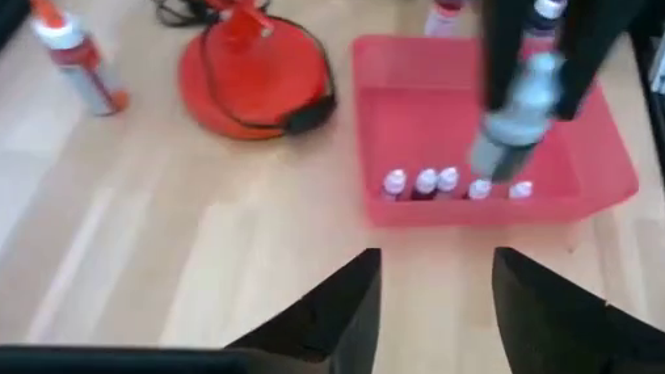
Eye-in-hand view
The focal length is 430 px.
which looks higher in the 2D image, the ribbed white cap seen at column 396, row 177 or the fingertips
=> The ribbed white cap seen at column 396, row 177
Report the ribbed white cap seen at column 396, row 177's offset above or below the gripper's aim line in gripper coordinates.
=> Down by 5.9 centimetres
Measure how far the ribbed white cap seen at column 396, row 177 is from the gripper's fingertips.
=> About 27.0 centimetres
